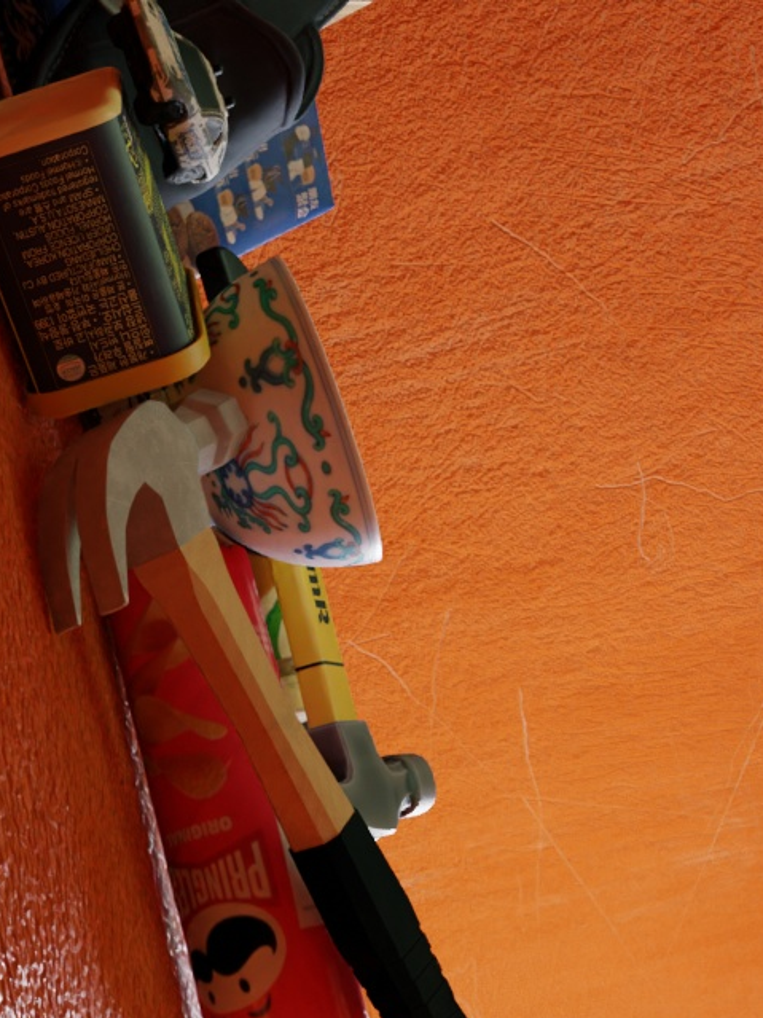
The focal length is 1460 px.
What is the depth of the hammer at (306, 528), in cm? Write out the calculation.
Edges: (213, 248), (392, 835)
Actual span across the view ≈ 31.9 cm
Span in the image = sqrt((392 - 213)^2 + (835 - 248)^2) = 614 px
Distance = focal length * actual span / span in the image = 1460 * 31.9 / 614 = 75.9 cm
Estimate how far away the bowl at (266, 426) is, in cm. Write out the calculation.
Edges: (212, 248), (319, 566)
Actual span across the view ≈ 15.2 cm
Span in the image = sqrt((319 - 212)^2 + (566 - 248)^2) = 336 px
Distance = focal length * actual span / span in the image = 1460 * 15.2 / 336 = 66.0 cm
